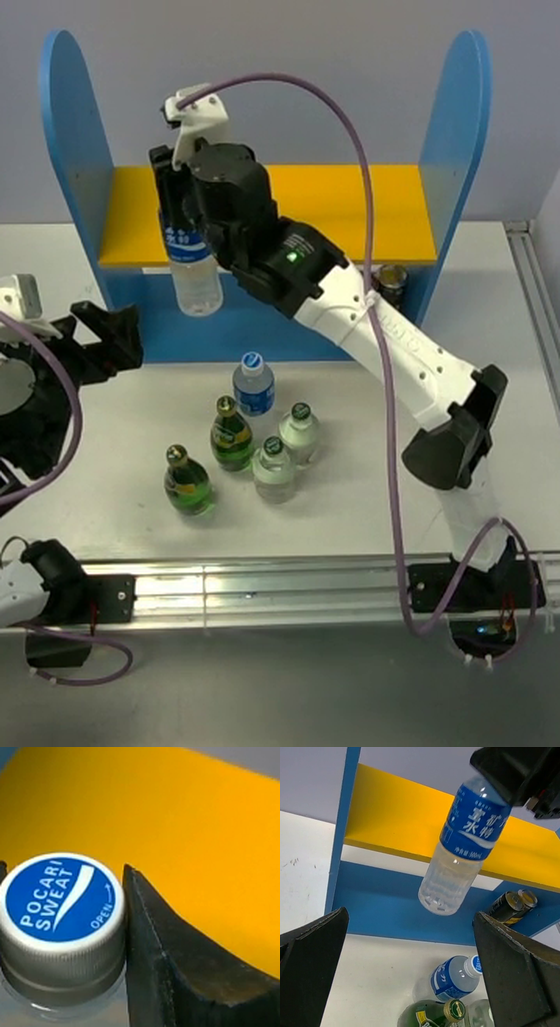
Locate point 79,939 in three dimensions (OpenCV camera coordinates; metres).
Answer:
(-0.013, 0.011, 0.115)

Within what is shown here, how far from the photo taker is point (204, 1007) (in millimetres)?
45

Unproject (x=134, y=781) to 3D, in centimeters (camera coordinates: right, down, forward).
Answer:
(-0.4, -6.5, 33.1)

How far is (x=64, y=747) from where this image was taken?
0.341m

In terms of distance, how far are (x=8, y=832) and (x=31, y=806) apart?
0.073ft

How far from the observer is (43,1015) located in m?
0.130

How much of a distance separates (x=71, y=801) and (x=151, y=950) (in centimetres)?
24.1

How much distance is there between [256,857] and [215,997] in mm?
275

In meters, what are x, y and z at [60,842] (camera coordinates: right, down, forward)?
(-0.046, -0.026, 0.309)

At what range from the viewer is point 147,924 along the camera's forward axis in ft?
0.340

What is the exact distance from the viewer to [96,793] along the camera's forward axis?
32.6cm

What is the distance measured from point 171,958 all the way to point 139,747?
276mm

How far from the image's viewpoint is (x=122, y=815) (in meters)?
0.319

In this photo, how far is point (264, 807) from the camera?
326mm

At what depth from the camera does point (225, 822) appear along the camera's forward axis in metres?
0.320

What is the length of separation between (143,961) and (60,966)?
1.26 inches

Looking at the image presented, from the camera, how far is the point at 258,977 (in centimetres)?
7.5
